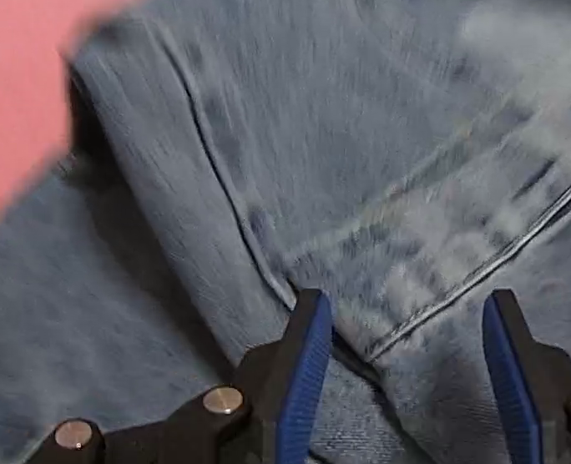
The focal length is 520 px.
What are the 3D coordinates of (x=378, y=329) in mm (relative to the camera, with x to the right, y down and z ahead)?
(24, 27, 137)

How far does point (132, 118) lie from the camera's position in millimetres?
147

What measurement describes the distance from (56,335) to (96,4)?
0.678ft

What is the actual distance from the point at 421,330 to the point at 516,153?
8.5 cm

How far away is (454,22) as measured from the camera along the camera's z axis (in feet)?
0.78

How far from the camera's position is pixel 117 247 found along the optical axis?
0.556 ft

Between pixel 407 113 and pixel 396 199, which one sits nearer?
pixel 396 199

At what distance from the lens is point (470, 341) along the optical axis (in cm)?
13.3

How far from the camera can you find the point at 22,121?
0.739ft

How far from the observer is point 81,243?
179 millimetres

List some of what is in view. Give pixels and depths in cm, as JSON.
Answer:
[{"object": "jacket", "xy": [447, 197], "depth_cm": 16.3}]

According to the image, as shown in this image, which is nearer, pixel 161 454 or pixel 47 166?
pixel 161 454

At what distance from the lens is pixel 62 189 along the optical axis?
0.19 m

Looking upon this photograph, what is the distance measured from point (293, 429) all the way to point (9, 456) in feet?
0.37

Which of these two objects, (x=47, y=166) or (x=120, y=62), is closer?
(x=120, y=62)

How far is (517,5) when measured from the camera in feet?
0.77

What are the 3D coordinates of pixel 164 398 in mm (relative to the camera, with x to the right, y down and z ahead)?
(-37, 49, 143)

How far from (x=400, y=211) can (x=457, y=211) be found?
19mm
